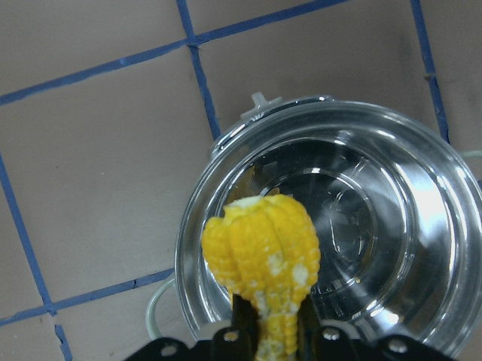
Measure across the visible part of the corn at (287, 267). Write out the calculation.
Real size ≈ 3.6 cm
Edge pixels: (238, 293), (319, 251)
Size in pixels = √((319 − 238)² + (293 − 251)²) = 91 px
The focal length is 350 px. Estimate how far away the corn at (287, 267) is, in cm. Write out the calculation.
Depth = focal length × real size ÷ size in pixels = 350 × 3.6 ÷ 91 = 13.8 cm
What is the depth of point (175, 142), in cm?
38.5
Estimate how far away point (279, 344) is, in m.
0.130
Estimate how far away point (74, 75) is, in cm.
37.9
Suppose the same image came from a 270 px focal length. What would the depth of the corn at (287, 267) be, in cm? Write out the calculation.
Depth = focal length × real size ÷ size in pixels = 270 × 3.6 ÷ 91 = 10.7 cm
